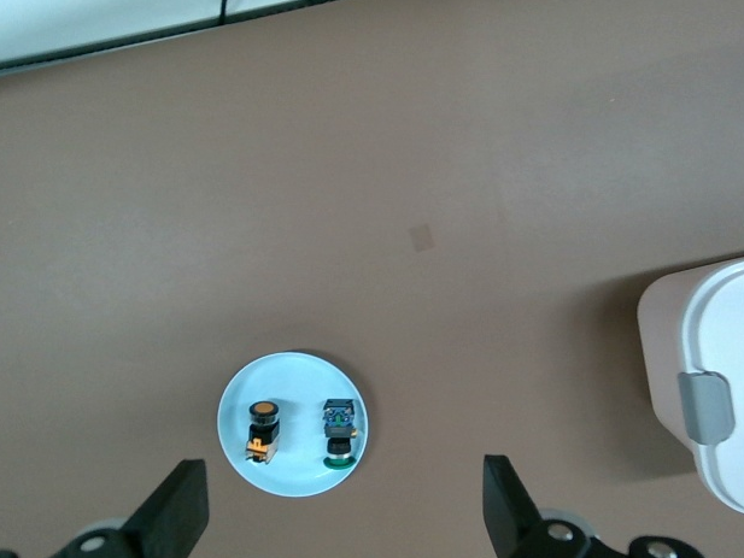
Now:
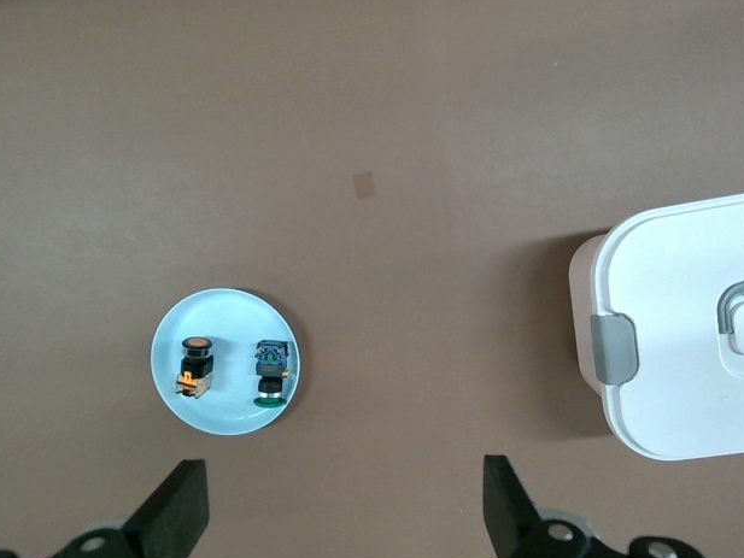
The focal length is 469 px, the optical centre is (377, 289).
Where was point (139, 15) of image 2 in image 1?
[183, 83]
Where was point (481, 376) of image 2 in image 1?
[551, 422]
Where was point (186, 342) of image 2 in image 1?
[252, 409]
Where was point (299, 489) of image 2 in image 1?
[372, 544]
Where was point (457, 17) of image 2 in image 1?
[507, 61]
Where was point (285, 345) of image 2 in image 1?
[351, 404]
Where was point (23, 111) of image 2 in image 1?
[75, 188]
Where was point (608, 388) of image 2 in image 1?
[702, 447]
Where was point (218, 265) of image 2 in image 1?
[278, 328]
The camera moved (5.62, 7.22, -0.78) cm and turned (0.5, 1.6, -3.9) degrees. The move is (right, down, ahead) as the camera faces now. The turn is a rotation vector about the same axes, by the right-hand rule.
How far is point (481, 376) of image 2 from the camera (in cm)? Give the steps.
Match in image 1: (551, 422)
Lens distortion: small
Without the rotation = (551, 422) rotated by (-0.5, -1.6, 3.9) degrees = (527, 436)
Disparity in y = 436 - 376 = 60 px
Pixels from centre = 436 - 289 = 147 px
Depth = (focal length * move down - pixels from centre * move ahead) / disparity = (469 * 7.22 - 147 * (-0.78)) / 60 = (3386.18 - (-114.66)) / 60 = 3500.84 / 60 = 58.3 cm
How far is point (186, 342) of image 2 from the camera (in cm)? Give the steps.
Match in image 1: (252, 409)
Lens distortion: small
Without the rotation = (252, 409) rotated by (-0.5, -1.6, 3.9) degrees = (229, 405)
Disparity in y = 405 - 342 = 63 px
Pixels from centre = 405 - 289 = 116 px
Depth = (focal length * move down - pixels from centre * move ahead) / disparity = (469 * 7.22 - 116 * (-0.78)) / 63 = (3386.18 - (-90.48)) / 63 = 3476.66 / 63 = 55.2 cm
